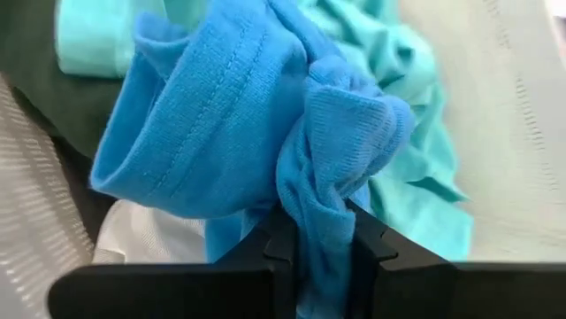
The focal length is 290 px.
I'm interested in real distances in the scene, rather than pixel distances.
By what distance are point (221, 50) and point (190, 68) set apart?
0.010 metres

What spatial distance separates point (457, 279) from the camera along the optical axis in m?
0.038

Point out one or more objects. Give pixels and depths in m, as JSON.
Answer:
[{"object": "blue garment", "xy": [264, 133], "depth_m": 0.093}]

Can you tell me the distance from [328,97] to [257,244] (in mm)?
42

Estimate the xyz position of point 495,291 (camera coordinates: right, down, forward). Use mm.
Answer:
(26, 16, 36)

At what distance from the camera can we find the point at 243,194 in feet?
0.326

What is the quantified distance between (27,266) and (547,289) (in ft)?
0.536

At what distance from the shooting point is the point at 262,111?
9.0 centimetres

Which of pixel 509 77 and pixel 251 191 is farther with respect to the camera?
pixel 509 77

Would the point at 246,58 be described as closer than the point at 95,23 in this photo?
Yes

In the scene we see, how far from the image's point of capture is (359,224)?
0.079 metres

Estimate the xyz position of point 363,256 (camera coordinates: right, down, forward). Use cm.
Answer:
(1.9, 2.3, 6.8)

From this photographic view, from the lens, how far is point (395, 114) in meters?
0.086

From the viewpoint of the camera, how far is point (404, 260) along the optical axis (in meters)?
0.061

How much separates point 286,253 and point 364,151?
0.036m

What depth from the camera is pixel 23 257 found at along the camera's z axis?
117 millimetres

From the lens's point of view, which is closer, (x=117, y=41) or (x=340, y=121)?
(x=340, y=121)

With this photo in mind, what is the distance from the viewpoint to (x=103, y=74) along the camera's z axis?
145 millimetres
